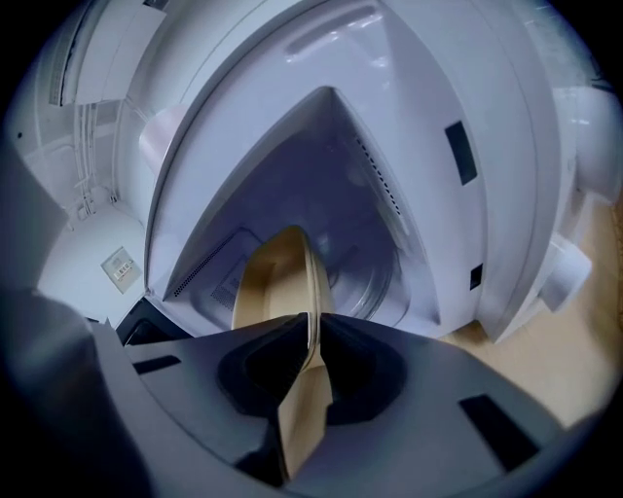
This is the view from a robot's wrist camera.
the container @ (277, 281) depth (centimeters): 18.6
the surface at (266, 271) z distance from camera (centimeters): 20.1
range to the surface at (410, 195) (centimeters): 4.9
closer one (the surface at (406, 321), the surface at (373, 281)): surface at (406, 321)
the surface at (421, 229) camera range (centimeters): 5.6
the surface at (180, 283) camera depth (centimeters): 17.9
